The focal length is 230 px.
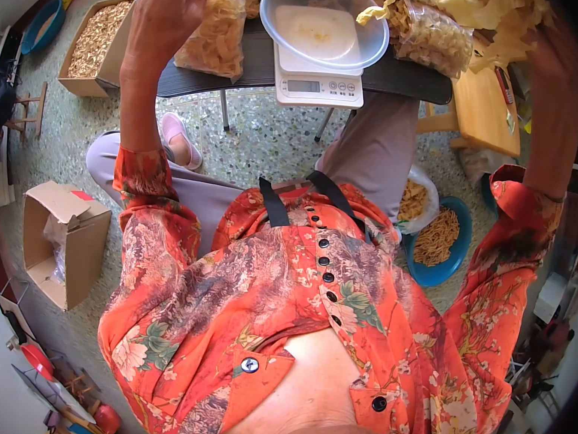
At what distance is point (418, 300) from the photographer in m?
0.230

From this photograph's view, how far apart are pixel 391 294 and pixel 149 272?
253mm

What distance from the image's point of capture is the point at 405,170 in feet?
1.358

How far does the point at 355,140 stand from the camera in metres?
0.442

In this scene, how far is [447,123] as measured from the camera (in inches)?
20.16

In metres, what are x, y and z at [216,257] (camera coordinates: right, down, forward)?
(-0.102, 0.057, 0.311)

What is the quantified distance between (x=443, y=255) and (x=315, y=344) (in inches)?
45.59

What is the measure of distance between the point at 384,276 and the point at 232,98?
79.4 centimetres

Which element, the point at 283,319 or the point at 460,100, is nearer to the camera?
the point at 283,319

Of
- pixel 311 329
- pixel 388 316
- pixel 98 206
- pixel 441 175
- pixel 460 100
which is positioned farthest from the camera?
pixel 441 175

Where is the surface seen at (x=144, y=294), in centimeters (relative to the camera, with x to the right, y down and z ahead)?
(-13.8, 7.6, 18.2)

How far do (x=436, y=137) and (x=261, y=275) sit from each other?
1.119 meters

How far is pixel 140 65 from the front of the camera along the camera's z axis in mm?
144

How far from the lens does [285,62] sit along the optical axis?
0.266 meters

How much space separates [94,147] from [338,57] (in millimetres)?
448

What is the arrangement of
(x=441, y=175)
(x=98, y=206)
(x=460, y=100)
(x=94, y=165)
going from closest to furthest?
1. (x=94, y=165)
2. (x=460, y=100)
3. (x=98, y=206)
4. (x=441, y=175)

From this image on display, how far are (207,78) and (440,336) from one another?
447mm

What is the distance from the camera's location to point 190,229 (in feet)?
1.011

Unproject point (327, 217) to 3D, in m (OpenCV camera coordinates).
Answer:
(0.062, 0.001, 0.367)

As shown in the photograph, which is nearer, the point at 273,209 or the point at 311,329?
the point at 311,329

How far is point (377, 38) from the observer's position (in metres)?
0.233

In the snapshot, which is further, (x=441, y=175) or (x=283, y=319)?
(x=441, y=175)

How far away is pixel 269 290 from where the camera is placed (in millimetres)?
220
